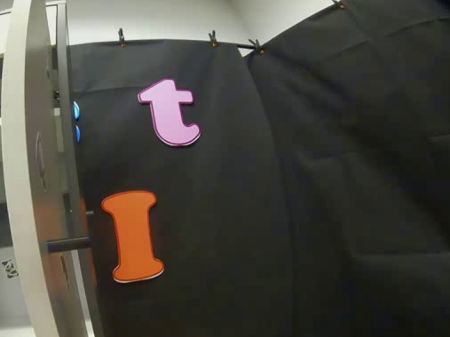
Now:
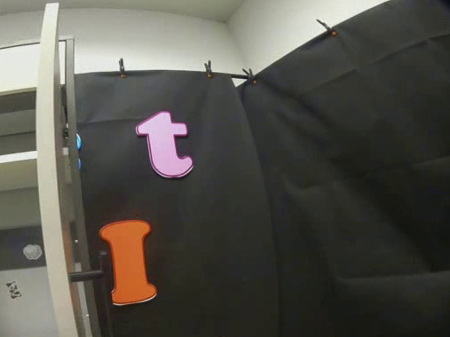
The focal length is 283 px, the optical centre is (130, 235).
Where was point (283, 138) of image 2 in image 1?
[294, 107]
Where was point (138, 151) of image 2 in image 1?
[141, 119]
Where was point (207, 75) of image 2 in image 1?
[211, 45]
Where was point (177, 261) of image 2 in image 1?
[185, 235]
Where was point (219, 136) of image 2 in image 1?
[227, 104]
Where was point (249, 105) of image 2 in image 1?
[257, 75]
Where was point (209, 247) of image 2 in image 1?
[219, 221]
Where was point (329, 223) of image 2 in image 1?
[345, 196]
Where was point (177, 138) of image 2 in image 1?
[182, 106]
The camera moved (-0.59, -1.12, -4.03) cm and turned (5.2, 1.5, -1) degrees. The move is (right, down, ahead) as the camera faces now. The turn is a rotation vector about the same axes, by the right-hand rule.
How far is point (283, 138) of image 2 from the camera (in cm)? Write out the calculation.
Match in image 1: (294, 107)
Lens distortion: too large to triangulate
Estimated depth ≈ 66.9 cm
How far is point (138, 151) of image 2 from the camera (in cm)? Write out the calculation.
Match in image 1: (141, 119)
Lens distortion: too large to triangulate
Estimated depth ≈ 68.6 cm
